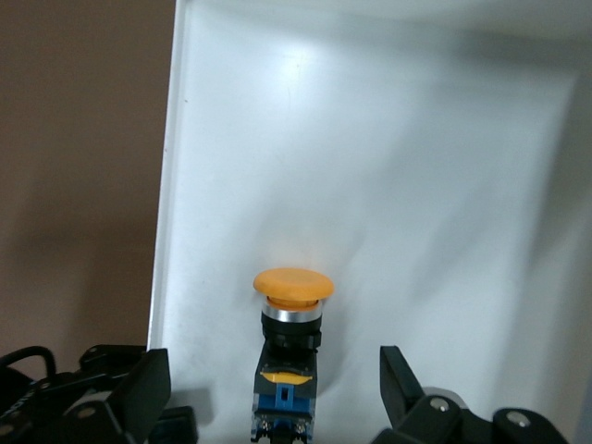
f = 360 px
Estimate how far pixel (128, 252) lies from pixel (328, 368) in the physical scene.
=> 27.2 centimetres
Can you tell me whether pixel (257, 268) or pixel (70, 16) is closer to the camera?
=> pixel (257, 268)
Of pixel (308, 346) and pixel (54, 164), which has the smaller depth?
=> pixel (308, 346)
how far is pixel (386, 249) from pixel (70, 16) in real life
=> 40.7 centimetres
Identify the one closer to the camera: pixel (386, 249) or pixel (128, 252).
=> pixel (386, 249)
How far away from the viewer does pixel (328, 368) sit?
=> 26.7 centimetres
